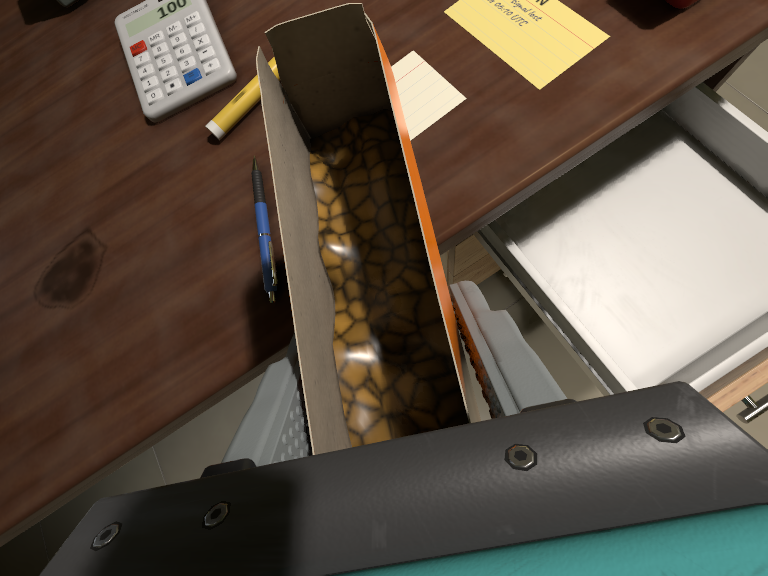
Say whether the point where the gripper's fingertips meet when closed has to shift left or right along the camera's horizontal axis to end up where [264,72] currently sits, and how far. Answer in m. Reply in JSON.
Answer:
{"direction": "left", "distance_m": 0.049}

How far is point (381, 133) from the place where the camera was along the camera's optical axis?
18.3cm

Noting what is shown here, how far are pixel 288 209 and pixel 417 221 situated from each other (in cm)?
6.1

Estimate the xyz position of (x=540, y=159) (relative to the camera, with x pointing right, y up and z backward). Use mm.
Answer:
(125, 102, -283)

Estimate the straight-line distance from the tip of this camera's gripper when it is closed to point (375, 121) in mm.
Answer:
107

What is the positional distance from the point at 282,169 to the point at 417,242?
6.4 centimetres

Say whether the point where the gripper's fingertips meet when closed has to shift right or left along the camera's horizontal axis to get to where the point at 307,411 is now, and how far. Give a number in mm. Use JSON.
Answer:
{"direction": "left", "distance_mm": 24}

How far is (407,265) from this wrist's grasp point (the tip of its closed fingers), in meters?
0.026

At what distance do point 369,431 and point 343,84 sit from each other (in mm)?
156

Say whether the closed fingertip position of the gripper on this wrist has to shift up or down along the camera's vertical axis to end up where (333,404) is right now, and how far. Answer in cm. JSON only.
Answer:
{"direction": "down", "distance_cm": 3.0}

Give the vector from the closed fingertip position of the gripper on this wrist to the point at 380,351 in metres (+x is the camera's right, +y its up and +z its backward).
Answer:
(-0.004, -0.013, 0.000)

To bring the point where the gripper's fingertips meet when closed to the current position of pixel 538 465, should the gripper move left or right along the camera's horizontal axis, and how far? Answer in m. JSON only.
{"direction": "right", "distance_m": 0.020}

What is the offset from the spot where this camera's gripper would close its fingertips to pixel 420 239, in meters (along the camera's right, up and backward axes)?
(0.014, 0.036, -0.010)

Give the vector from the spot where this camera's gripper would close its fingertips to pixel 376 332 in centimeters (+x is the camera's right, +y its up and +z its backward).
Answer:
(-0.6, -0.5, -0.2)

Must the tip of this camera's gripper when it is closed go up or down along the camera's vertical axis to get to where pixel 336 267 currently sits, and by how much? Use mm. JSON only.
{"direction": "up", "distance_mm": 24}

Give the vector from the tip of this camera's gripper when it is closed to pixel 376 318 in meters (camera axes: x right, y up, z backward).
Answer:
(-0.006, 0.001, -0.002)

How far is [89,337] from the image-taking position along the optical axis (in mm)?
311

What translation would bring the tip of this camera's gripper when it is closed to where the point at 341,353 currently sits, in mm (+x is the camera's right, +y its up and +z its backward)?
(-20, -13, 4)

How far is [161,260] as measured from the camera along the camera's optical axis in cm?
31.9

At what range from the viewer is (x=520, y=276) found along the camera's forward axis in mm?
493
